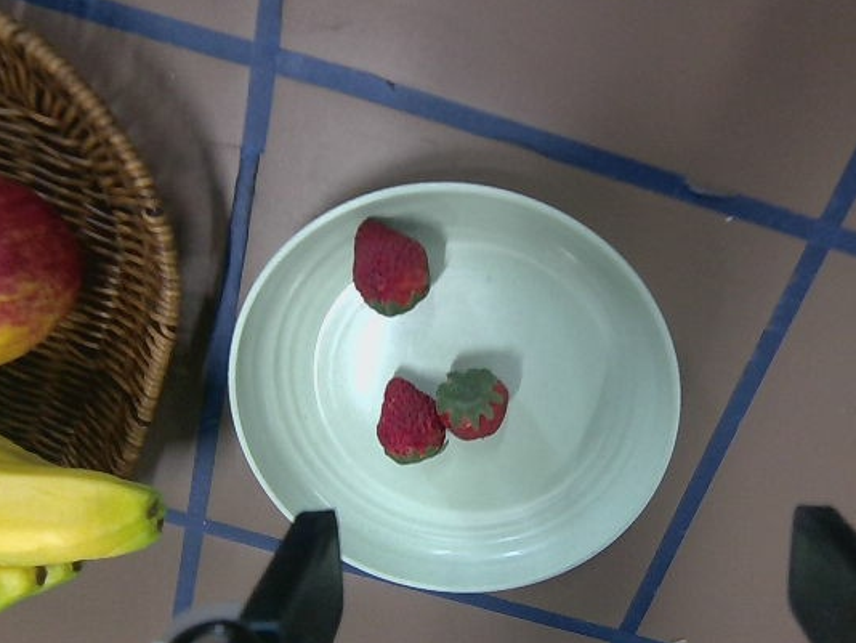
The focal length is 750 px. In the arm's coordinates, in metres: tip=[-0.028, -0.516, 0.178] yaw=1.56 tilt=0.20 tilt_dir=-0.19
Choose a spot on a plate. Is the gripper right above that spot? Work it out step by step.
Plate: at (531, 300)
Where the gripper would land: (559, 273)
Error right in the image ≈ -0.012 m
Error up in the image ≈ -0.014 m
Image right, in the arm's axes = (cos(yaw), sin(yaw)) = (cos(1.56), sin(1.56)) = (0.011, 1.000)
Image up, in the arm's axes = (-sin(yaw), cos(yaw)) = (-1.000, 0.011)
Move = error right * image right + error up * image up = -0.012 * (0.011, 1.000) + (-0.014) * (-1.000, 0.011) = (0.014, -0.012) m
Goal = tip + move = (-0.028, -0.516) + (0.014, -0.012) = (-0.014, -0.528) m
Distance to move = sqrt(0.014^2 + (-0.012)^2) = 0.018 m
Lined up (within 0.02 m)? 0.018 < 0.02, so yes
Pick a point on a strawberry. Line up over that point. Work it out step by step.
Strawberry: at (391, 263)
Where the gripper would land: (559, 273)
Error right in the image ≈ -0.067 m
Error up in the image ≈ 0.010 m
Image right, in the arm's axes = (cos(yaw), sin(yaw)) = (cos(1.56), sin(1.56)) = (0.011, 1.000)
Image up, in the arm's axes = (-sin(yaw), cos(yaw)) = (-1.000, 0.011)
Move = error right * image right + error up * image up = -0.067 * (0.011, 1.000) + 0.010 * (-1.000, 0.011) = (-0.011, -0.067) m
Goal = tip + move = (-0.028, -0.516) + (-0.011, -0.067) = (-0.039, -0.583) m
Distance to move = sqrt((-0.011)^2 + (-0.067)^2) = 0.068 m
Already lined up (within 0.02 m)? 0.068 >= 0.02, so no
